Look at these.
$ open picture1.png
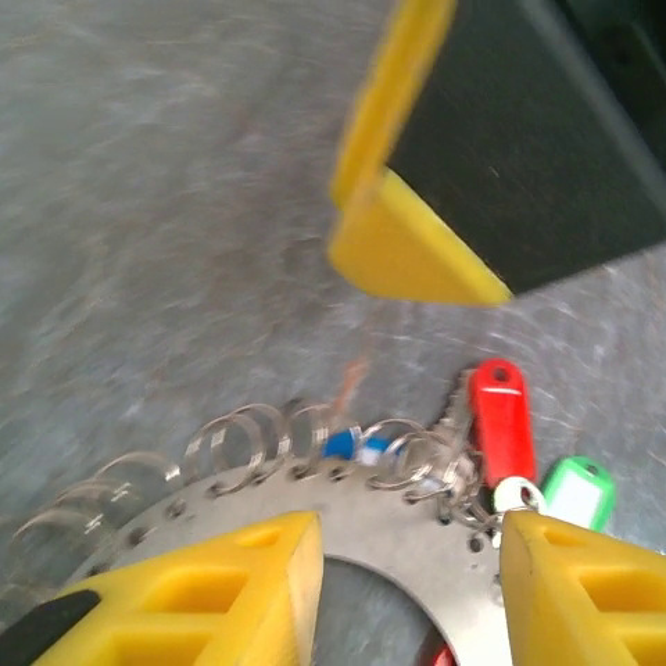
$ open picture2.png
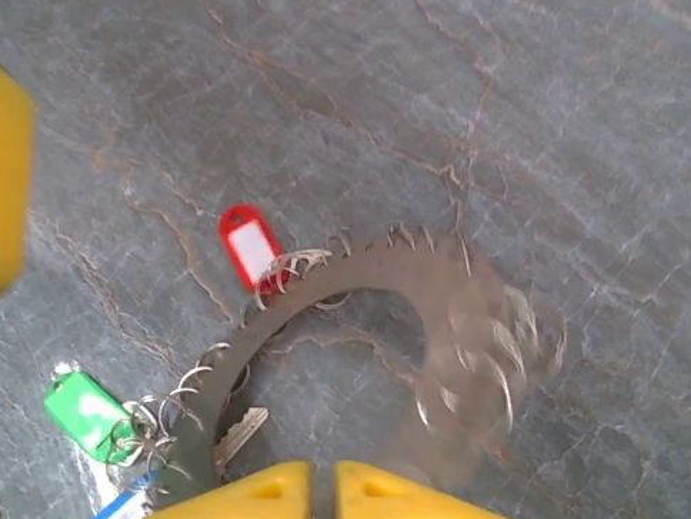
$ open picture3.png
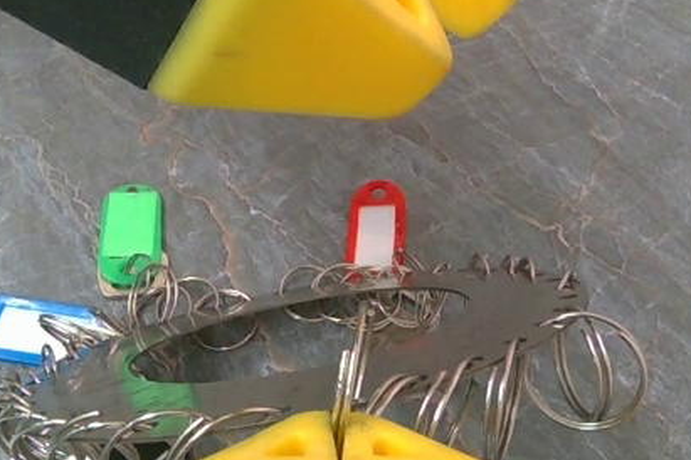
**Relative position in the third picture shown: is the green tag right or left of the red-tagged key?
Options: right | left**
left

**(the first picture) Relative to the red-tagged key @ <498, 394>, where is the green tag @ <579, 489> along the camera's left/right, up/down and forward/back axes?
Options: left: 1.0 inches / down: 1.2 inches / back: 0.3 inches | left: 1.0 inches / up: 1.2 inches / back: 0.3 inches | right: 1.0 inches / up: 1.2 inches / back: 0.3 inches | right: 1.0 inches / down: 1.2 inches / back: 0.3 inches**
right: 1.0 inches / down: 1.2 inches / back: 0.3 inches

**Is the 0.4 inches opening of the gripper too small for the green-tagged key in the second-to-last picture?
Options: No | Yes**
Yes

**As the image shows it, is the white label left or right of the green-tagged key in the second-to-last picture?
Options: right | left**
right

